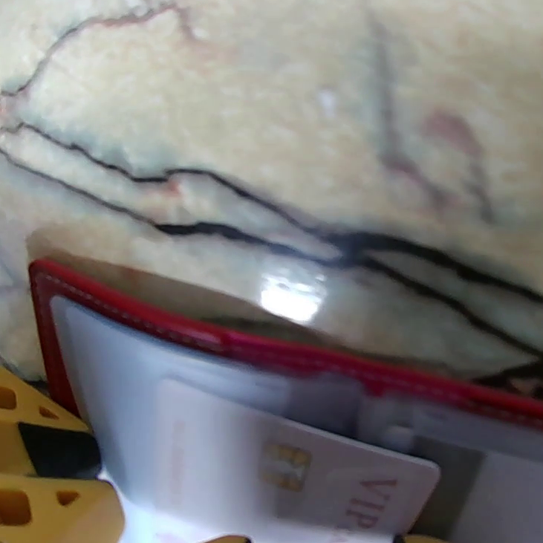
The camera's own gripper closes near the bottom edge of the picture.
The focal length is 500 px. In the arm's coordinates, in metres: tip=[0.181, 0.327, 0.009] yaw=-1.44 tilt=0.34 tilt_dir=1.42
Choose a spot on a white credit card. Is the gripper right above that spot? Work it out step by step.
White credit card: at (351, 480)
Spot straight below the gripper: (339, 518)
Gap right in the image ≈ 0.003 m
Gap up in the image ≈ 0.012 m
Image right, in the arm's axes = (cos(yaw), sin(yaw)) = (cos(-1.44), sin(-1.44)) = (0.130, -0.991)
Image up, in the arm's axes = (-sin(yaw), cos(yaw)) = (0.991, 0.130)
Move = gap right · image right + gap up · image up = 0.003 · (0.130, -0.991) + 0.012 · (0.991, 0.130) = (0.012, -0.001) m
Goal = tip + move = (0.181, 0.327) + (0.012, -0.001) = (0.193, 0.326) m
Distance to move = √(0.012² + (-0.001)²) = 0.012 m
Lined up (within 0.02 m)? 0.012 < 0.02, so yes
